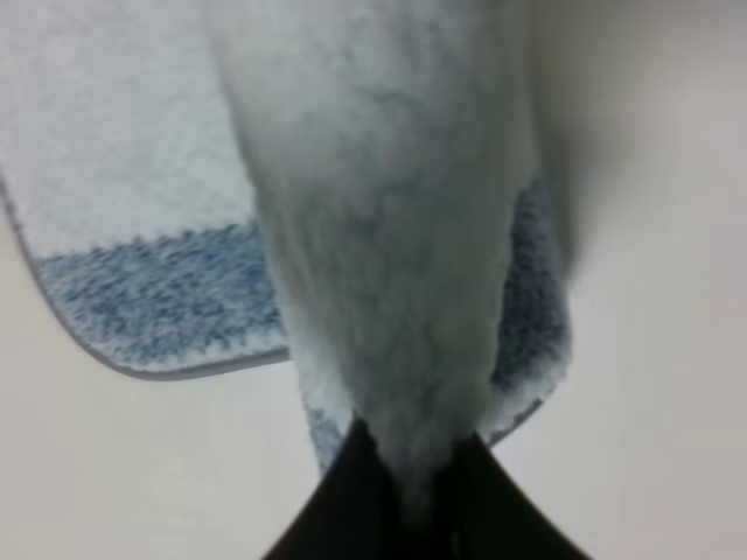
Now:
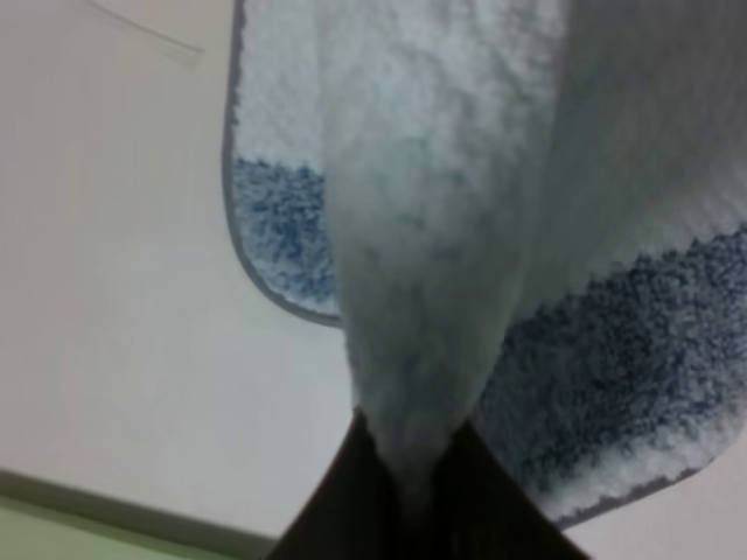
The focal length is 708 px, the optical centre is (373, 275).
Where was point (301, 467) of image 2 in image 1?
[132, 514]
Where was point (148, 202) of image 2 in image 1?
out of view
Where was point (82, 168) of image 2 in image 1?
out of view
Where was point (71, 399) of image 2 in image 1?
out of view
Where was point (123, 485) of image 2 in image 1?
out of view
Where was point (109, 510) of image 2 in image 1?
out of view
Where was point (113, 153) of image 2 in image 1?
out of view
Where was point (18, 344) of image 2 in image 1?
out of view
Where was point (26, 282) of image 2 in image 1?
out of view
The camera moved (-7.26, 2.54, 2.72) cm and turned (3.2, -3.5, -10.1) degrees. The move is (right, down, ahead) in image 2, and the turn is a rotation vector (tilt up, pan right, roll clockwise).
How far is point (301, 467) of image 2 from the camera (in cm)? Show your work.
Match in image 1: (132, 514)
Lens distortion: small
With the camera's turn undone = (132, 514) rotated by (-3.2, 3.5, 10.1) degrees = (134, 511)
Shift in x = 134 − 301 = -167 px
Pixels from centre = 134 − 373 = -239 px
Depth = (focal length × move right − pixels from centre × move ahead) / shift = (708 × (-7.26) − (-239) × 2.72) / (-167) = (-5140.08 − (-650.08)) / (-167) = -4490 / (-167) = 26.9 cm
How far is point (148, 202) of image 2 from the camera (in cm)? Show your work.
Match in image 1: out of view, so can't triangulate
Depth ≈ 26.0 cm
